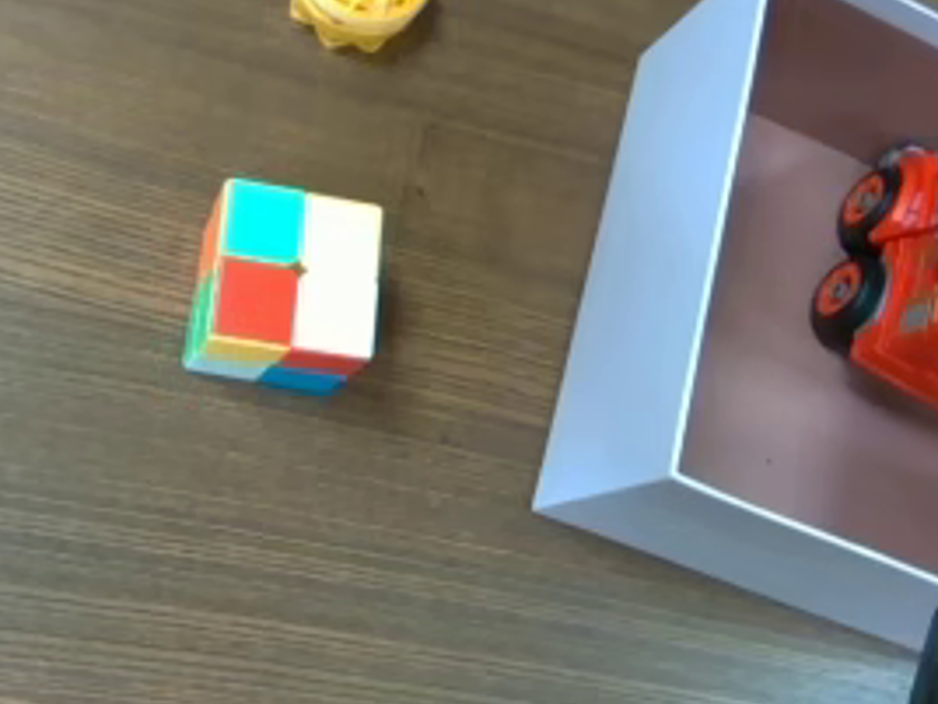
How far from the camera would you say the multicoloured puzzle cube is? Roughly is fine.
~34 centimeters
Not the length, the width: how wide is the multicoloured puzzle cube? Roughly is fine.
~5 centimeters
